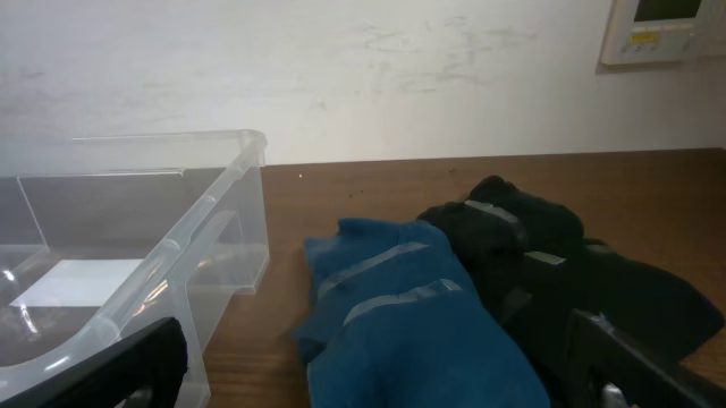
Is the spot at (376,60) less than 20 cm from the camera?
No.
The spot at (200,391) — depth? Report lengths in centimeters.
Around 26.2 cm.
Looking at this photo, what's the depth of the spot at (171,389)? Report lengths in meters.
Around 0.085 m.
